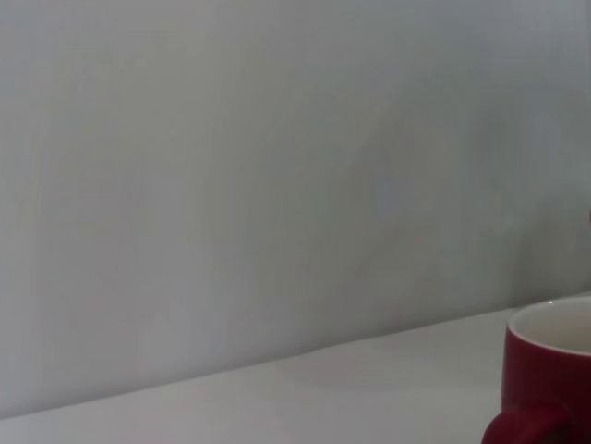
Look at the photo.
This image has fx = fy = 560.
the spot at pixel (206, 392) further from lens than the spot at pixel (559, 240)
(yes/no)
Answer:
no
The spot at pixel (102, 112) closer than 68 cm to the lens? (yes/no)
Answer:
yes
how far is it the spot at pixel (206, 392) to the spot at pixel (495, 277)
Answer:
Straight line: 30.4 cm.
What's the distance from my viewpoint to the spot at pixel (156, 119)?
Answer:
It's roughly 44.4 cm from the lens.
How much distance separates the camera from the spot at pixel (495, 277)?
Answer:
56.1 cm or so.
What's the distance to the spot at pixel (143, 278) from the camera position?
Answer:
Depth: 45.8 cm.
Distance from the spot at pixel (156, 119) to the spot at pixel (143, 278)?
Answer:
Best guess: 12.8 cm.
